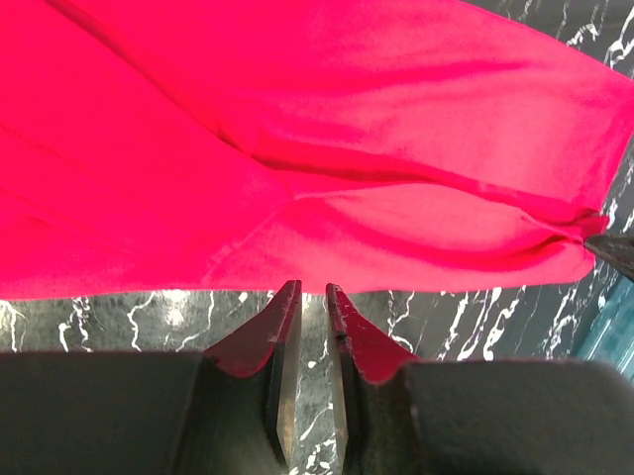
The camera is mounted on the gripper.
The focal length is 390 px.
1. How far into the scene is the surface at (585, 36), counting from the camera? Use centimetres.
31.9 cm
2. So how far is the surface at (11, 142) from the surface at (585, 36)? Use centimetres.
40.8 cm
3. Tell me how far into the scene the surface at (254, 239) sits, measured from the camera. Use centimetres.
22.6 cm
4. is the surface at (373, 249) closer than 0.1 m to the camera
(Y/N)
N
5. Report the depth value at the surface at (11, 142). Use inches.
6.3 in
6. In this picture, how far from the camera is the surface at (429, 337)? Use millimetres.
363 mm
